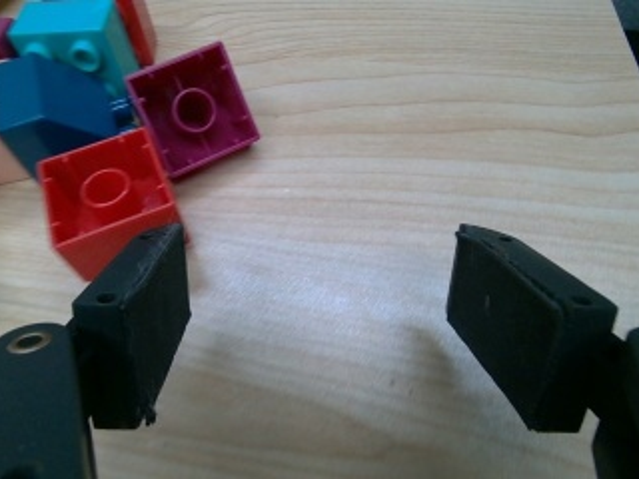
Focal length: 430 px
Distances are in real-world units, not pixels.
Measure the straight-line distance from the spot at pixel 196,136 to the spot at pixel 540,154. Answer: 0.113m
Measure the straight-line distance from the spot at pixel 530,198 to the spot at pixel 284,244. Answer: 0.077m
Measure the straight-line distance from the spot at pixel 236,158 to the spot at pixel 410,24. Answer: 0.101m
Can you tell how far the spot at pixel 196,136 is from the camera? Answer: 0.139m
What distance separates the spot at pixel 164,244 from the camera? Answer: 0.084m
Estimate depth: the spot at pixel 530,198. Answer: 0.139m
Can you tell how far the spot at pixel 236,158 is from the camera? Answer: 0.146m
